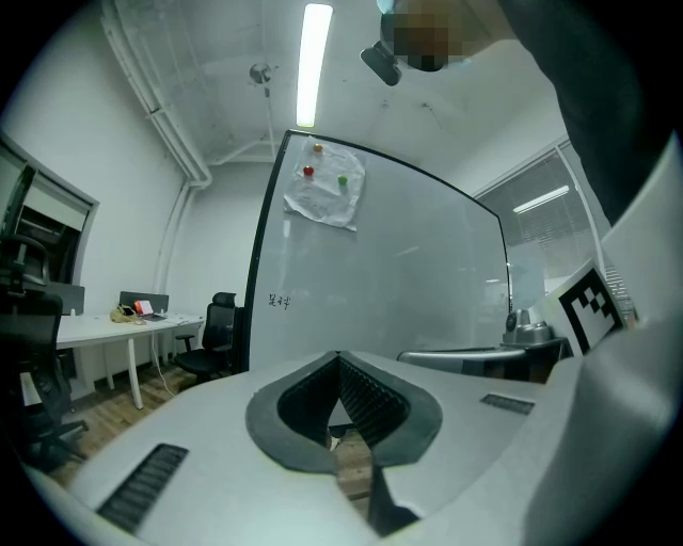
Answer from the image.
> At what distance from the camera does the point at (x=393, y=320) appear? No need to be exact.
approximately 0.43 m
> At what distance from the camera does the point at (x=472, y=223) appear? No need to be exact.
approximately 0.61 m
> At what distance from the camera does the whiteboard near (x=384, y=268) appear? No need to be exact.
approximately 0.44 m
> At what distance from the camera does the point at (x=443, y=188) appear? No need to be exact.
approximately 0.58 m
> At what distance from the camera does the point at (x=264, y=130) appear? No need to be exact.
approximately 1.84 m
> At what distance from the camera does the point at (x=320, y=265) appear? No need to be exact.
approximately 0.39 m
